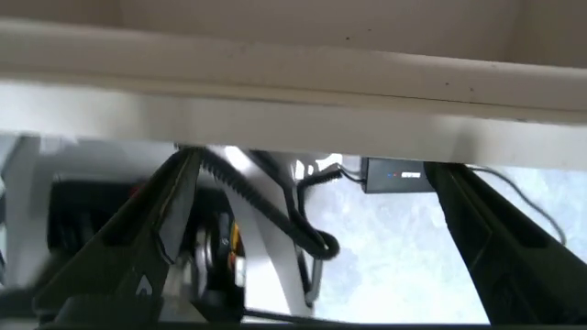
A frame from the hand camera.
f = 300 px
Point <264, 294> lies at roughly 0.49 meters from the camera.
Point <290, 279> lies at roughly 0.49 meters from the camera.
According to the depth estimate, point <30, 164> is 0.44 meters from the camera.
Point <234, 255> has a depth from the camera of 0.49 meters.
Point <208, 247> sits 0.48 meters from the camera.
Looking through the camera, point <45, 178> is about 0.46 meters away.
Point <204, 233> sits 0.47 meters from the camera.
